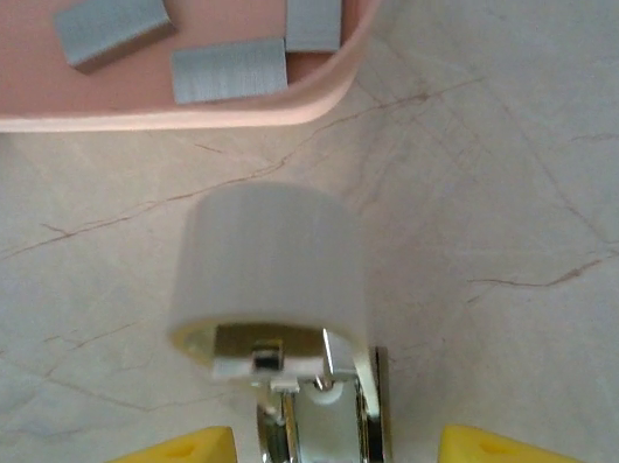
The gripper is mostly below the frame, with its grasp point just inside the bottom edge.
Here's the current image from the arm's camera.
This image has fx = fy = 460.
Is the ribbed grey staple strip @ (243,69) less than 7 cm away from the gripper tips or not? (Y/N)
N
